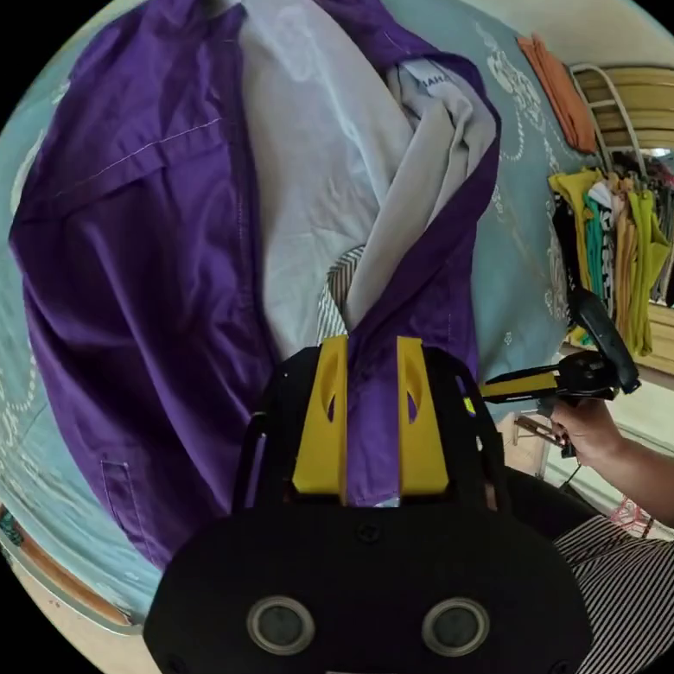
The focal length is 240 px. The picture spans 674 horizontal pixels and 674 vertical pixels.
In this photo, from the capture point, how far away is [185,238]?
0.501 feet

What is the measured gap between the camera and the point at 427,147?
0.18 m

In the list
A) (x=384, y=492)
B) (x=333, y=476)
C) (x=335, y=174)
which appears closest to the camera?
(x=333, y=476)

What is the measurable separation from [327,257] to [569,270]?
21.98 inches

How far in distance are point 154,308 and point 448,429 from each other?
195mm

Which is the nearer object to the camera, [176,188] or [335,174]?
[176,188]

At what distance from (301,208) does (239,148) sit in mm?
72

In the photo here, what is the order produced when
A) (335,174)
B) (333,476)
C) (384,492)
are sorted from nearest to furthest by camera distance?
1. (333,476)
2. (335,174)
3. (384,492)

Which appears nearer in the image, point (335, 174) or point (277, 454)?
point (277, 454)

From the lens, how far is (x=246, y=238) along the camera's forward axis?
173mm

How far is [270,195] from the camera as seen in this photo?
6.81 inches

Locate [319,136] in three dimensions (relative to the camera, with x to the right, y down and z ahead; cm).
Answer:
(-2.1, -17.5, 17.3)

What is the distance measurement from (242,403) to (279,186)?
7.04 inches

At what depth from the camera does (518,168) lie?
10.88 inches

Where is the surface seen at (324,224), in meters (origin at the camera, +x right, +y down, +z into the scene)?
(-0.012, -0.094, 0.192)

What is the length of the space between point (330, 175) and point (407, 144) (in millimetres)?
89

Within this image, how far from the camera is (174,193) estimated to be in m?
0.14

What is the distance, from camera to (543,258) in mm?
336

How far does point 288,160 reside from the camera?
0.17 metres

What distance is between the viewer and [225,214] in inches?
6.32

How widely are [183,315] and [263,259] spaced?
0.245 ft

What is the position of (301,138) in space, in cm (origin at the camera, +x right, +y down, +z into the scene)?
(-3.6, -17.0, 16.9)
